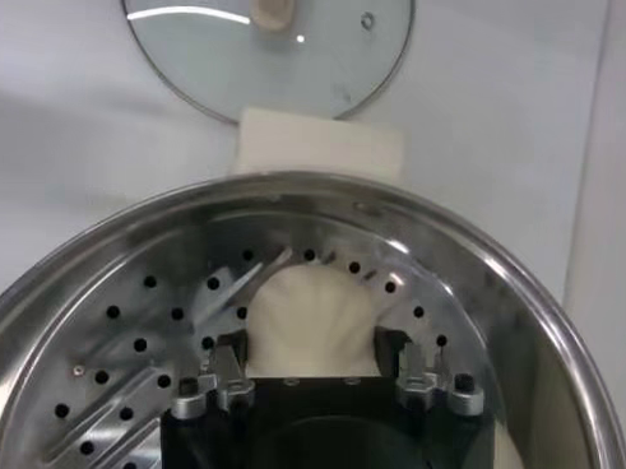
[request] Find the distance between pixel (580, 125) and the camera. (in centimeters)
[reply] 46.9
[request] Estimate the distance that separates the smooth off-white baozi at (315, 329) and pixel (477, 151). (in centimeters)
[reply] 31.0
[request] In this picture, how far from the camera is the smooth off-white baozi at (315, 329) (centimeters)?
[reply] 21.6
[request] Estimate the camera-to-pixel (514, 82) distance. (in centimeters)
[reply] 45.6
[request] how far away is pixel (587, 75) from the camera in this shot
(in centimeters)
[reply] 47.7
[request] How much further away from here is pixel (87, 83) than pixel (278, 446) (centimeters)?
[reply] 24.1
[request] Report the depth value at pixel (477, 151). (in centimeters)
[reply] 44.0
